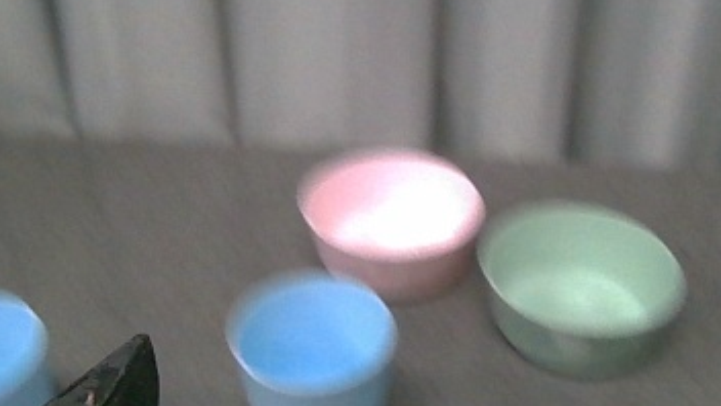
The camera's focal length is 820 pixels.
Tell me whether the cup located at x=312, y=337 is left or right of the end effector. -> left
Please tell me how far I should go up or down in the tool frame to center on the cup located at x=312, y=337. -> 22.0 centimetres down
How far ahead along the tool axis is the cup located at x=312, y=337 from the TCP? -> ~25.3 centimetres
